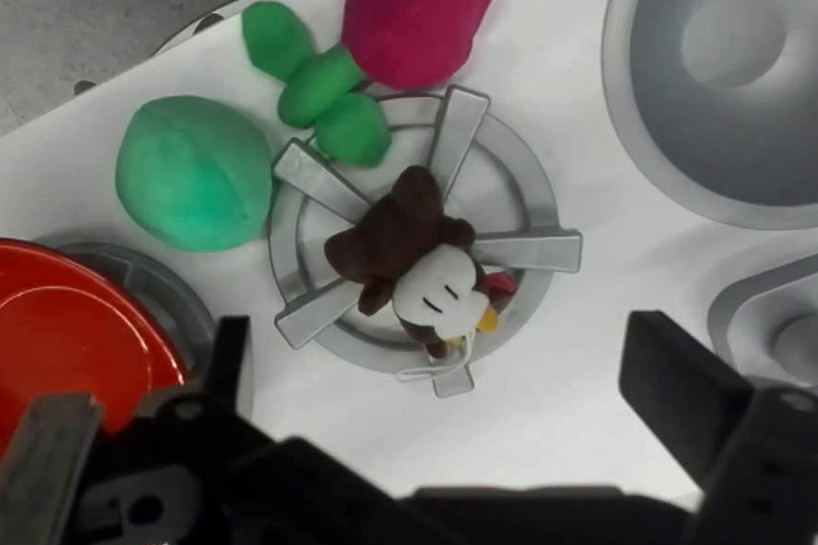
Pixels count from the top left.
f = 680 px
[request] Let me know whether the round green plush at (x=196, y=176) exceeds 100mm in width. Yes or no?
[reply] No
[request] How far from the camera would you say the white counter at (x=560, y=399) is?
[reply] That's 34.3cm.
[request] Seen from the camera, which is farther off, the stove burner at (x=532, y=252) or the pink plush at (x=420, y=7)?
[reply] The stove burner, it's more distant.
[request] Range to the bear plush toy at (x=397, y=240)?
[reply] 28.3cm, roughly.
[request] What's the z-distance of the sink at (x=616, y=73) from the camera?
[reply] I'd say 29.5cm.
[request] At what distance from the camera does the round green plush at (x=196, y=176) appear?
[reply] Maybe 27.0cm.
